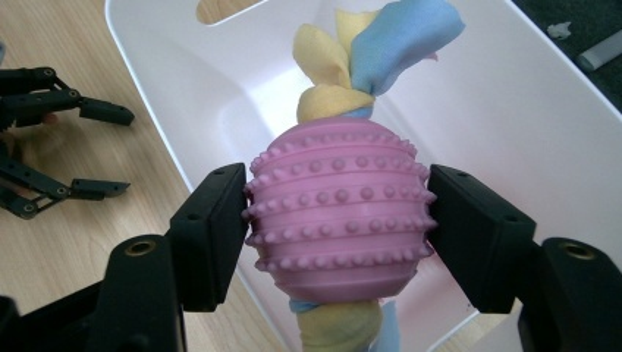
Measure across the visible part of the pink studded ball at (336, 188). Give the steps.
True size ≈ 4.8 cm
Edges: (333, 117), (343, 300)
Size in pixels = √((343 − 333)² + (300 − 117)²) = 183 px
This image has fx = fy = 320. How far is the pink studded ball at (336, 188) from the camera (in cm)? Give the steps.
Depth = focal length × true size ÷ size in pixels = 320 × 4.8 ÷ 183 = 8.4 cm
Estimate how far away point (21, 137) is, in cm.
29.4
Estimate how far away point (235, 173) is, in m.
0.10
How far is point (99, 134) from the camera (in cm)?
29.7
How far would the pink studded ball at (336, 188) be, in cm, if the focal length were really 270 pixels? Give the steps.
Depth = focal length × true size ÷ size in pixels = 270 × 4.8 ÷ 183 = 7.1 cm
